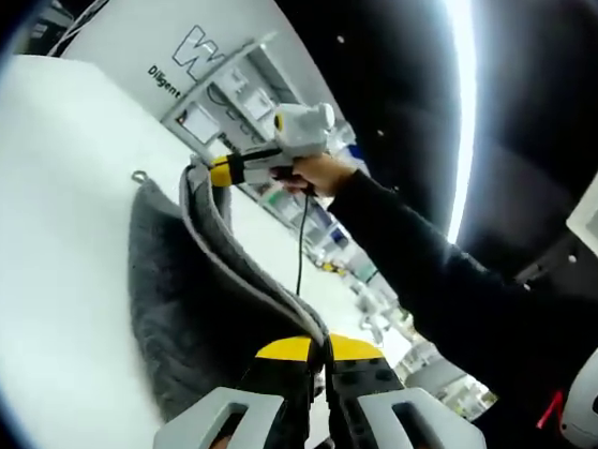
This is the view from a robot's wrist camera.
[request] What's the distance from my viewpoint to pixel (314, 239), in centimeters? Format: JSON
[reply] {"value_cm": 402.7}
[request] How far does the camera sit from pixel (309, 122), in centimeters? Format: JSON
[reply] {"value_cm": 28.1}
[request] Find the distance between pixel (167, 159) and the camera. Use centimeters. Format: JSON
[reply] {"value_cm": 54.0}
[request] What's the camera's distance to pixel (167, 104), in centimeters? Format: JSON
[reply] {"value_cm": 200.3}
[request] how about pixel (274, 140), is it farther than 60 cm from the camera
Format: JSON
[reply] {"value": false}
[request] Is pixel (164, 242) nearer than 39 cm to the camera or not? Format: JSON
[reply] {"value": true}
